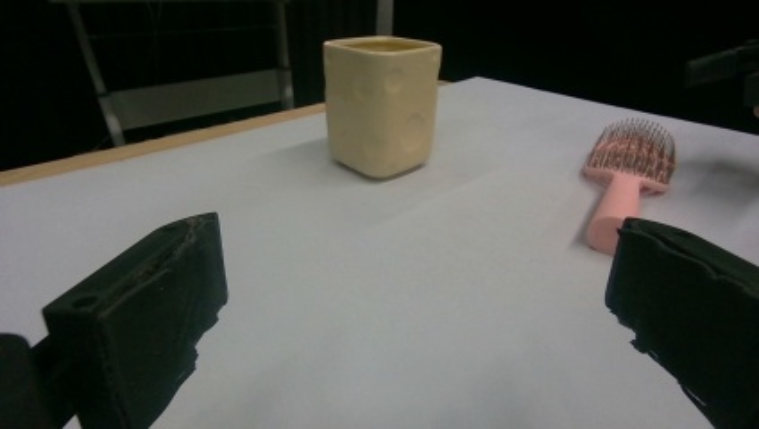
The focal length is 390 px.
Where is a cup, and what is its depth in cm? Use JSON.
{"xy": [380, 67], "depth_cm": 29.6}
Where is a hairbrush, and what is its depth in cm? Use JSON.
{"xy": [631, 158], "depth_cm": 35.0}
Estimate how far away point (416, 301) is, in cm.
22.5
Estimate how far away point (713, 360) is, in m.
0.07
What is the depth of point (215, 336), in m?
0.20
